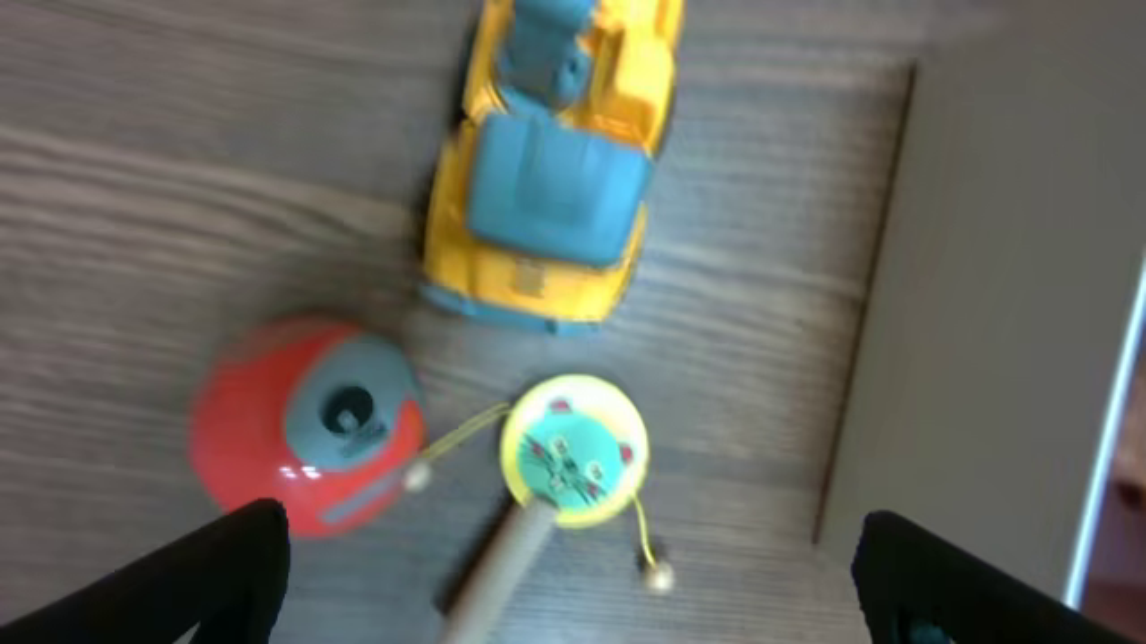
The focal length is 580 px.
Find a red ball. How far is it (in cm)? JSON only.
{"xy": [308, 408], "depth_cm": 13.6}
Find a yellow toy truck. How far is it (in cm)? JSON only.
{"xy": [534, 222], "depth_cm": 13.2}
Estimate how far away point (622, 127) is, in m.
0.142
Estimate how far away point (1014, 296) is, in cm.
16.1
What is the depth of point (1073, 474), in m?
0.137
